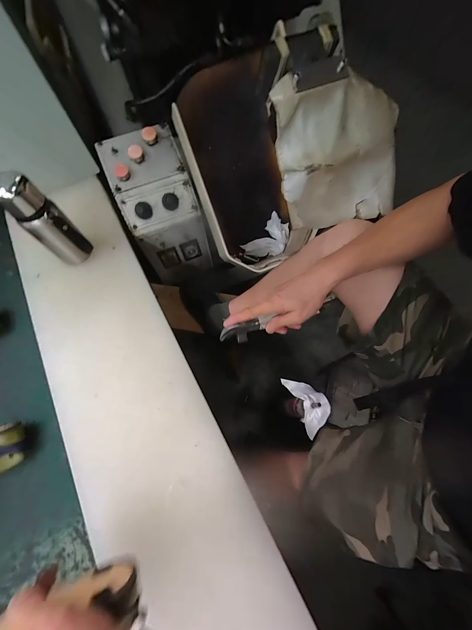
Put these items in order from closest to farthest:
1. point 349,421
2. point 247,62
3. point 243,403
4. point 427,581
point 427,581 → point 247,62 → point 349,421 → point 243,403

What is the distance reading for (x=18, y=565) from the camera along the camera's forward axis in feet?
1.303

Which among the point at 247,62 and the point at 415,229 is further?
the point at 247,62

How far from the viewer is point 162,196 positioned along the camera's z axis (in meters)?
0.621

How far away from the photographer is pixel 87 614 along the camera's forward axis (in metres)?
0.247

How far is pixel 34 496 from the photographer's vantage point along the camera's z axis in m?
0.432

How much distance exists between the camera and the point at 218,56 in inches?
24.78

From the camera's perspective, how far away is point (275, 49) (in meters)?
0.339

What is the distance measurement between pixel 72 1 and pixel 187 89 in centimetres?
45.7

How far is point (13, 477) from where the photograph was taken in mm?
434

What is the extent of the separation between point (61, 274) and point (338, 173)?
59.3 cm

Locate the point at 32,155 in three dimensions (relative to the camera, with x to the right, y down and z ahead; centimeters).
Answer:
(-48.1, -37.7, 58.3)

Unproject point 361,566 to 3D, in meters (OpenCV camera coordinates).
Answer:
(0.214, 0.428, 0.419)

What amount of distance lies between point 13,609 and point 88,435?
19.6 centimetres

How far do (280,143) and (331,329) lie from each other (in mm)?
920

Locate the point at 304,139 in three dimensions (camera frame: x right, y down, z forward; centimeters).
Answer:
(10.2, -26.4, 37.0)

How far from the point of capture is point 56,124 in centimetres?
55.1

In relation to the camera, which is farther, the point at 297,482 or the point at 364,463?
the point at 297,482

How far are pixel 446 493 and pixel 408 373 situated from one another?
0.576 ft

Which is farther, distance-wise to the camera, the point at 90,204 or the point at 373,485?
the point at 90,204

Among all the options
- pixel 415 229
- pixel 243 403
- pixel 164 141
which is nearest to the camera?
pixel 415 229

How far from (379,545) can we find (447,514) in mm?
131

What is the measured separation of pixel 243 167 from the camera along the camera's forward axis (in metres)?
0.554
